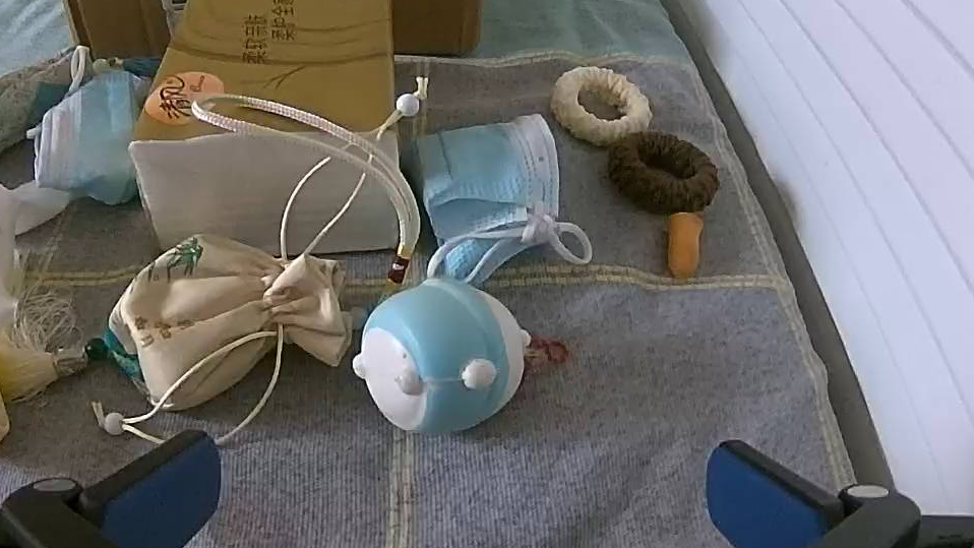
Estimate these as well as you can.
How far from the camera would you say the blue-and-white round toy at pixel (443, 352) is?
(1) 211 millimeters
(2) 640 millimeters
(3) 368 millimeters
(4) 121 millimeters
(1)
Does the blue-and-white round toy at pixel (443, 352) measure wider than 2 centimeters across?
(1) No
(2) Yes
(2)
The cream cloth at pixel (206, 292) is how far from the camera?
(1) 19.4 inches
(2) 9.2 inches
(2)
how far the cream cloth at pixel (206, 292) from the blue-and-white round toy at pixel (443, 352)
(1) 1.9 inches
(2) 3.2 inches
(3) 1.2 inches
(2)
